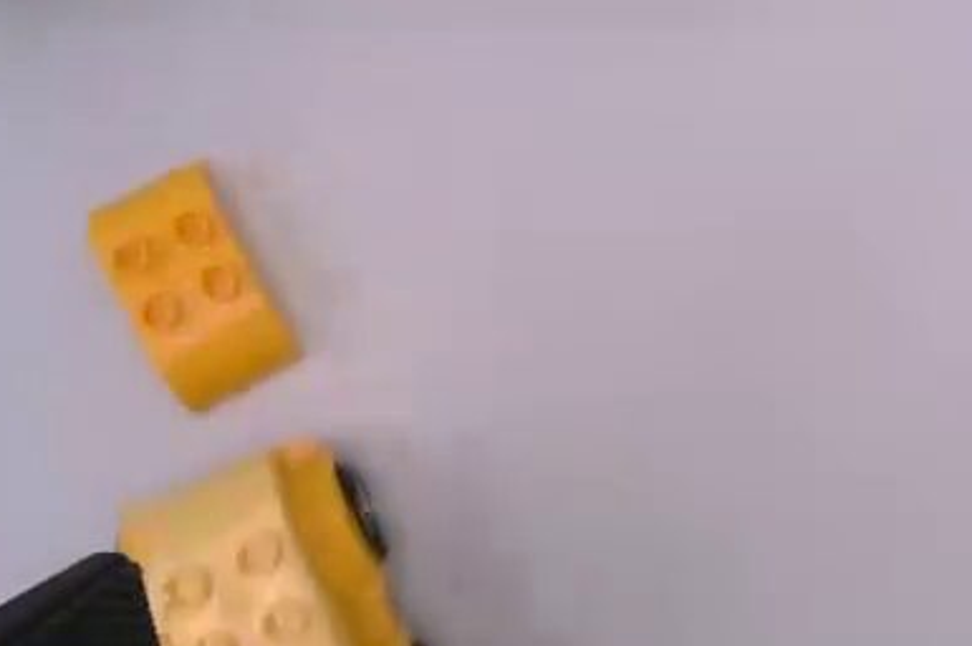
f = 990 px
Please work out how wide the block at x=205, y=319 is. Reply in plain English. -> From the image, the width of the block at x=205, y=319 is estimated at 3 cm.
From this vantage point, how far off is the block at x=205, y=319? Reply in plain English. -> Measured from the camera, the block at x=205, y=319 is 24 cm away.
